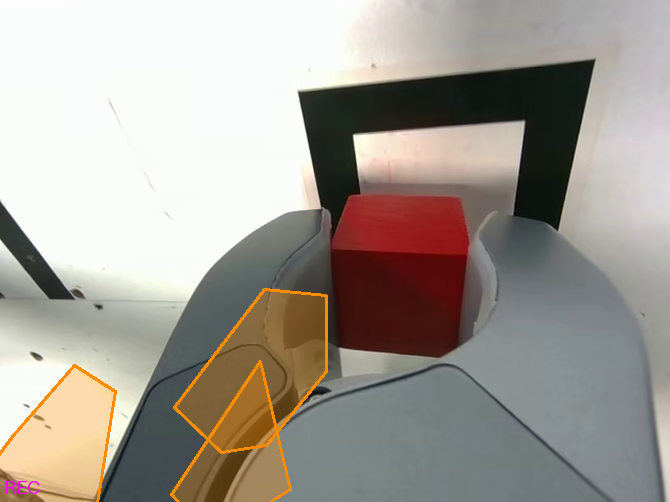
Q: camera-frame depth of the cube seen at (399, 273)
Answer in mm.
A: 115
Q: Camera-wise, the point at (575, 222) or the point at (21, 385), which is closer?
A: point at (575, 222)
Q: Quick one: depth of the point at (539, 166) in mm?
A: 152
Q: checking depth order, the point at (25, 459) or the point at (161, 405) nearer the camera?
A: point at (161, 405)
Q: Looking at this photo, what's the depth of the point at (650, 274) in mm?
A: 172
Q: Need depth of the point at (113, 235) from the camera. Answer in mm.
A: 212
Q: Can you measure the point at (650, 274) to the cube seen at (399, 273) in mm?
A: 130
